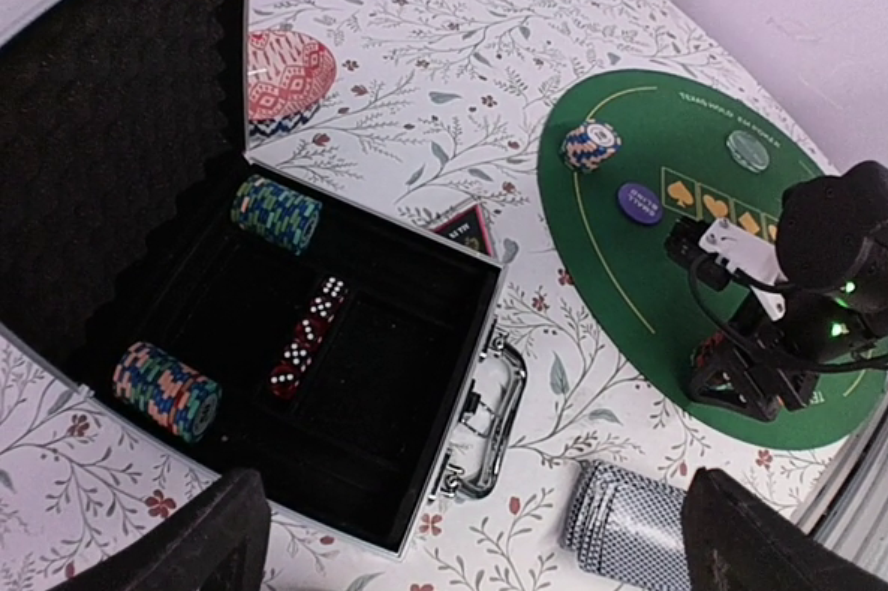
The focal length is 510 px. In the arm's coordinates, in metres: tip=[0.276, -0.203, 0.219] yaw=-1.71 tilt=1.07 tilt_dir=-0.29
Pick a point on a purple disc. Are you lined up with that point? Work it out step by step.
Purple disc: pixel (640, 204)
Spot straight below the gripper: (389, 532)
Error right in the image ≈ 0.209 m
Error up in the image ≈ 0.279 m
Image right, in the arm's axes = (cos(yaw), sin(yaw)) = (cos(-1.71), sin(-1.71)) = (-0.139, -0.990)
Image up, in the arm's axes = (-sin(yaw), cos(yaw)) = (0.990, -0.139)
Move = error right · image right + error up · image up = 0.209 · (-0.139, -0.990) + 0.279 · (0.990, -0.139) = (0.247, -0.246) m
Goal = tip + move = (0.276, -0.203) + (0.247, -0.246) = (0.523, -0.449) m
Length of the move = √(0.247² + (-0.246)²) = 0.349 m
Lined up (within 0.02 m)? 0.349 ≥ 0.02, so no
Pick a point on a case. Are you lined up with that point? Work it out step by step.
Case: pixel (125, 166)
Spot straight below the gripper: (389, 532)
Error right in the image ≈ -0.160 m
Error up in the image ≈ 0.144 m
Image right, in the arm's axes = (cos(yaw), sin(yaw)) = (cos(-1.71), sin(-1.71)) = (-0.139, -0.990)
Image up, in the arm's axes = (-sin(yaw), cos(yaw)) = (0.990, -0.139)
Move = error right · image right + error up · image up = -0.160 · (-0.139, -0.990) + 0.144 · (0.990, -0.139) = (0.165, 0.138) m
Goal = tip + move = (0.276, -0.203) + (0.165, 0.138) = (0.441, -0.065) m
Length of the move = √(0.165² + 0.138²) = 0.215 m
Lined up (within 0.02 m)? 0.215 ≥ 0.02, so no
